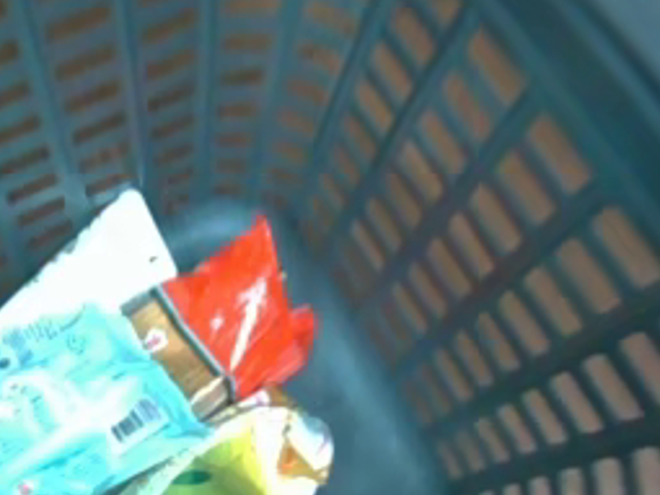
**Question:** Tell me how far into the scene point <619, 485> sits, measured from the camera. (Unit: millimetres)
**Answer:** Roughly 307 mm.

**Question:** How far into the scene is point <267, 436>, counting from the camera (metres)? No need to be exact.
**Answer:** I'd estimate 0.40 m.

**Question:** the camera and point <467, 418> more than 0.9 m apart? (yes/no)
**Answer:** No

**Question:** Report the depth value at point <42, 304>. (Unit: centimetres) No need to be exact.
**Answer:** Close to 39 cm.

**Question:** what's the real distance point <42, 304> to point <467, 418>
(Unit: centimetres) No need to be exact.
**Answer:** Just about 20 cm.

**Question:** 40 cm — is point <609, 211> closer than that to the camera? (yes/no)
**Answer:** Yes

